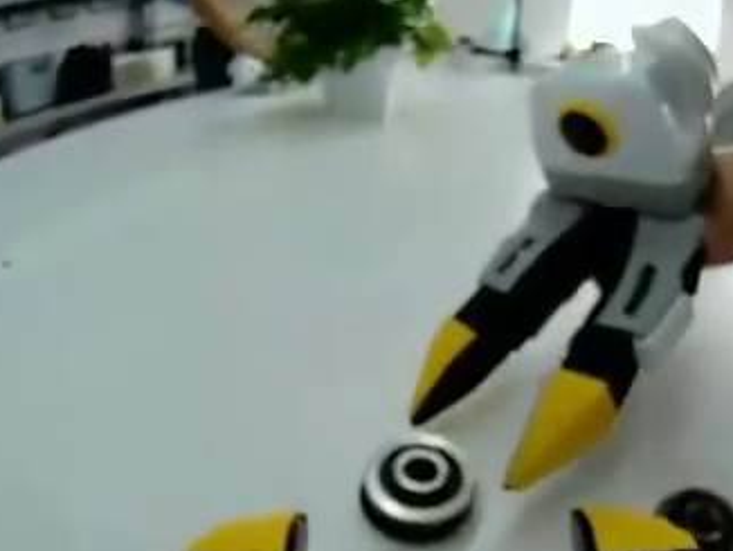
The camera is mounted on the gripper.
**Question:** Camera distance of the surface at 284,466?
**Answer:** around 18.9 cm

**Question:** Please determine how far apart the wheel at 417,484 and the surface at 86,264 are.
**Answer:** around 32.7 cm

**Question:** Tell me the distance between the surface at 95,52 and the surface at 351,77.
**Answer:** around 163.6 cm

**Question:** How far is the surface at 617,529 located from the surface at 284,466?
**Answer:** around 14.1 cm

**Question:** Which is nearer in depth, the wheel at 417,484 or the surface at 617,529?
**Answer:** the surface at 617,529

